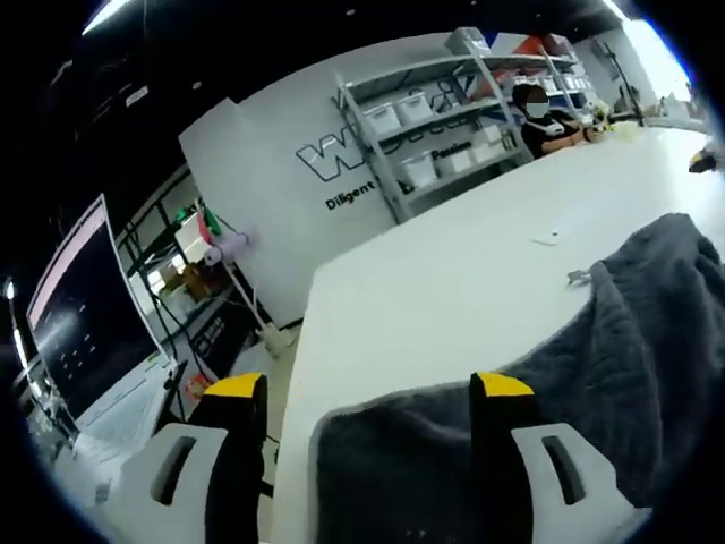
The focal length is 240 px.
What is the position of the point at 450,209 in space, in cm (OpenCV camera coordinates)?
(28.2, -21.0, 76.0)

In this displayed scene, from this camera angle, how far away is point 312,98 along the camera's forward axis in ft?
6.82

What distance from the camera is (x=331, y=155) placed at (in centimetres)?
230.1

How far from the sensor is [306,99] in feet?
6.80

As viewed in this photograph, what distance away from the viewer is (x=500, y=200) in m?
0.60

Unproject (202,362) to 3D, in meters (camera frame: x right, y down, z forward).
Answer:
(-1.194, 0.658, 1.357)

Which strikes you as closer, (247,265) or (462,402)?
(462,402)

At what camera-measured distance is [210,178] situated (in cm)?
200.3

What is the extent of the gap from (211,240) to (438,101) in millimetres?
2868

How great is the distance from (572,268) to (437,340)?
0.686 ft

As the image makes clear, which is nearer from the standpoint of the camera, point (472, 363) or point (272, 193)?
point (472, 363)

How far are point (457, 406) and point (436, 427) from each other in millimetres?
26

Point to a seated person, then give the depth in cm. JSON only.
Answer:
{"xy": [543, 119], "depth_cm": 101.9}

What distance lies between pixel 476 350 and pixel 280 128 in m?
2.69

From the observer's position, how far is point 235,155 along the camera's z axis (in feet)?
6.64

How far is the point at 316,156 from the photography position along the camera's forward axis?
2.28 meters

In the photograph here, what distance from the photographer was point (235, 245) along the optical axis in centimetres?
180.3

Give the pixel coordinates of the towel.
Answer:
[636, 330]

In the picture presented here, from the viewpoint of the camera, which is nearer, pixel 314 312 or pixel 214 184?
pixel 314 312
